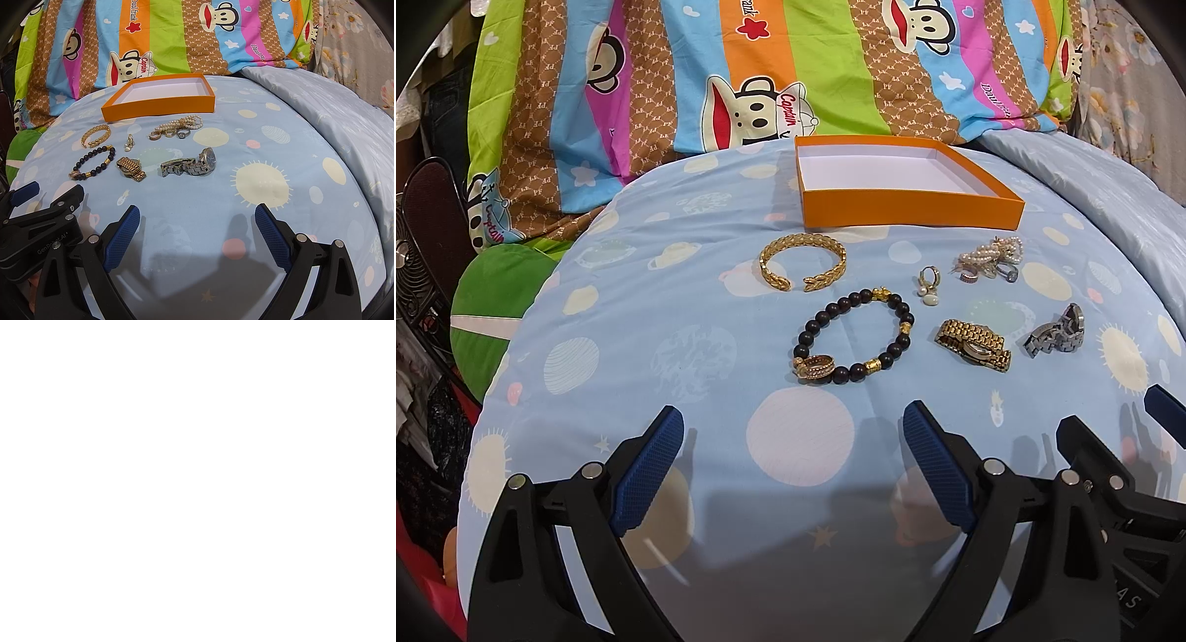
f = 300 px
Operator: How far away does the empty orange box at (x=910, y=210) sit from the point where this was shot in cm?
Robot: 21.7 centimetres.
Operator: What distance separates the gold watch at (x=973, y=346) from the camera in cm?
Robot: 13.7 centimetres.
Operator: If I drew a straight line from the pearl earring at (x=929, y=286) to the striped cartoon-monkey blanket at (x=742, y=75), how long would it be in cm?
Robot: 53.2 centimetres.
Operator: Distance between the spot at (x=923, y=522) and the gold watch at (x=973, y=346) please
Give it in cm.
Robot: 9.1 centimetres.
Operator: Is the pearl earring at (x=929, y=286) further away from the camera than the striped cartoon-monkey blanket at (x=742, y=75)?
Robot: No.
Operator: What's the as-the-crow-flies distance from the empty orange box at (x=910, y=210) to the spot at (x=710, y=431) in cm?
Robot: 20.9 centimetres.
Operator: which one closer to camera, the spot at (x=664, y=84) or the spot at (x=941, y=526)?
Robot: The spot at (x=941, y=526).
